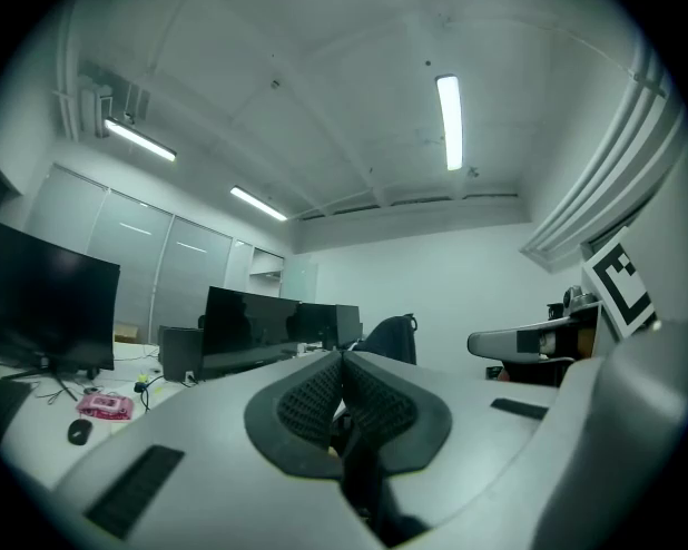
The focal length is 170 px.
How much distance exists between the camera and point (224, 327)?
65.8 cm

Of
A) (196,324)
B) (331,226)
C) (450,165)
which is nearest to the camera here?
(450,165)

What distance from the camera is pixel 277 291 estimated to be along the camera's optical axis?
4362 millimetres

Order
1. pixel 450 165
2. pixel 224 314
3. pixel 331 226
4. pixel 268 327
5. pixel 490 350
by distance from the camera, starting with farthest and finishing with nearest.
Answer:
pixel 331 226 > pixel 450 165 > pixel 268 327 > pixel 224 314 > pixel 490 350

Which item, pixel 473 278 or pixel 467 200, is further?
pixel 467 200

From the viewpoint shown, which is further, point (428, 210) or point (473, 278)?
point (428, 210)

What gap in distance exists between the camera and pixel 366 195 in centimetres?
372.7

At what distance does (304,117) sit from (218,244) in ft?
9.103

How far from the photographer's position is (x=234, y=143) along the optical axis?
202.4 cm

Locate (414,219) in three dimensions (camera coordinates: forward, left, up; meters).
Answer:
(3.404, -1.535, 1.187)

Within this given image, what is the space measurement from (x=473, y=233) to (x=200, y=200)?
5315 mm

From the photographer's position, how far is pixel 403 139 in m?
2.078

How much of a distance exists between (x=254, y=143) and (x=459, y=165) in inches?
128.40

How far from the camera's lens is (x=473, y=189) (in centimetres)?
271.2

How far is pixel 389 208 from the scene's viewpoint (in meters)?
3.720

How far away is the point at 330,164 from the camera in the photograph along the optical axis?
281.7cm

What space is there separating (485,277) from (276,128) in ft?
14.264

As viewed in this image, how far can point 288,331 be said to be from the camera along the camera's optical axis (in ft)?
3.407

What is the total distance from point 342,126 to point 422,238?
2497 millimetres

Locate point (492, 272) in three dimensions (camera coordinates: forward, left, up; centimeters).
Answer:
(247.9, -266.8, 2.6)

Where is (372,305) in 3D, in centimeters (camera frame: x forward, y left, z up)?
(337.4, -57.4, -62.2)

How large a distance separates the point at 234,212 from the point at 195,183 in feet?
3.338

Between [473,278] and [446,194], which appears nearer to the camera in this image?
[473,278]
